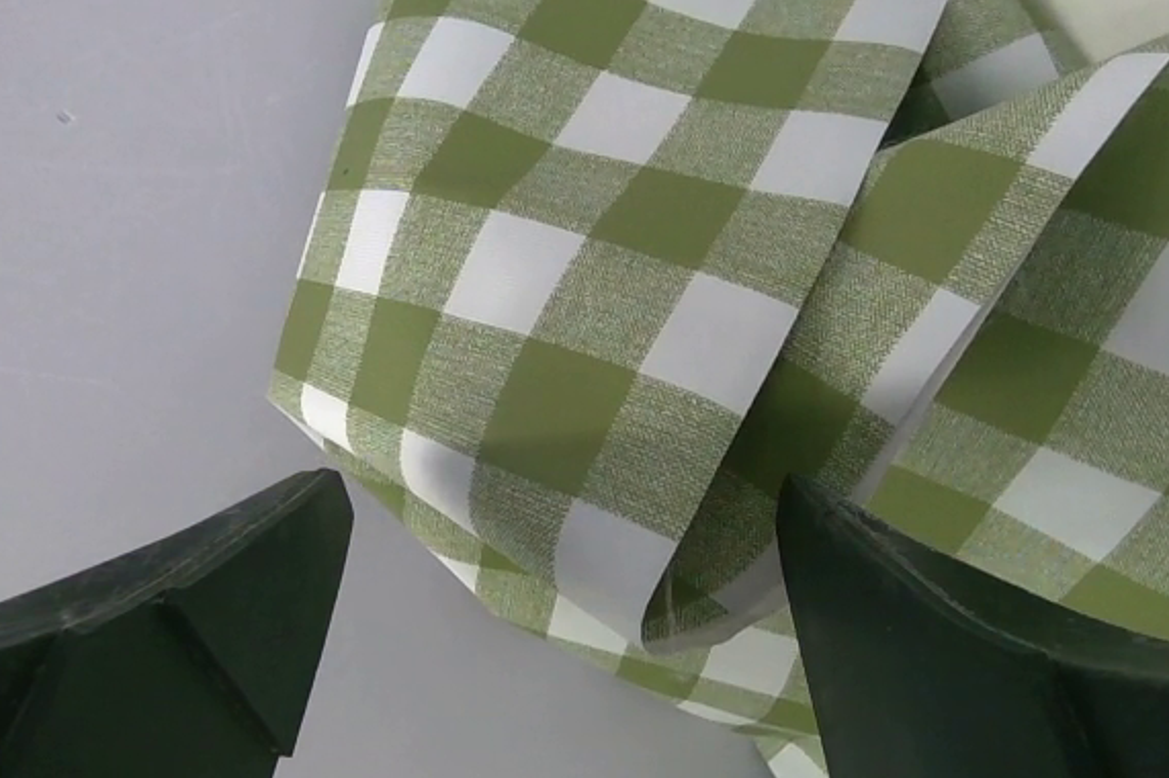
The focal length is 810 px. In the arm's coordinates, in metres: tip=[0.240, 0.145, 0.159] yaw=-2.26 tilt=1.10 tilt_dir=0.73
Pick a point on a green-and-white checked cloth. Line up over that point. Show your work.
Green-and-white checked cloth: at (627, 277)
Spot straight below the gripper: (555, 488)
Gap right in the picture ≈ -0.023 m (measured parallel to the ground, though from here the point appears right of the landing spot)
Gap up in the picture ≈ 0.025 m
Picture right, in the arm's axes = (cos(yaw), sin(yaw)) = (cos(-2.26), sin(-2.26)) = (-0.636, -0.772)
Picture up, in the arm's axes = (-sin(yaw), cos(yaw)) = (0.772, -0.636)
Move = gap right × picture right + gap up × picture up = -0.023 × (-0.636, -0.772) + 0.025 × (0.772, -0.636) = (0.034, 0.002) m
Target = tip + move = (0.240, 0.145) + (0.034, 0.002) = (0.274, 0.147) m
Distance to move = √(0.034² + 0.002²) = 0.034 m
Lined up to begin with (within 0.02 m)? 0.034 ≥ 0.02, so no
